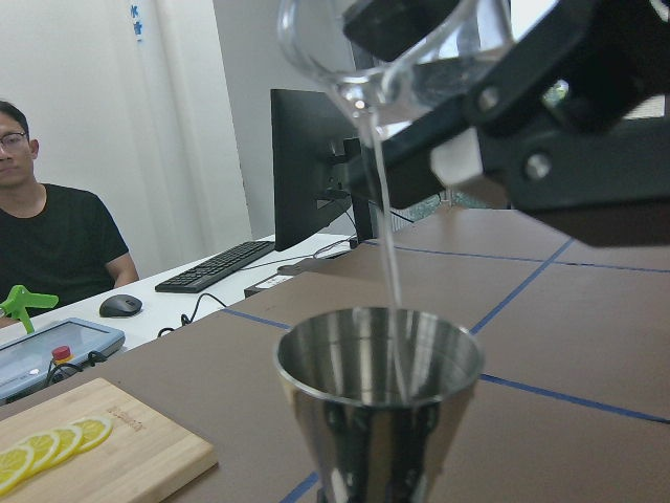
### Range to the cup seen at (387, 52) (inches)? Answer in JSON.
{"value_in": 7.4}

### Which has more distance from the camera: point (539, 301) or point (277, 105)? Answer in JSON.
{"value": "point (277, 105)"}

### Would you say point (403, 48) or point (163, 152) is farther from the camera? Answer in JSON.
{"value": "point (163, 152)"}

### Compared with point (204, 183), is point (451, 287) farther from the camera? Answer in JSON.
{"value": false}

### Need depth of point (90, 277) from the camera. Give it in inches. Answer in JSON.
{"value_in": 62.3}

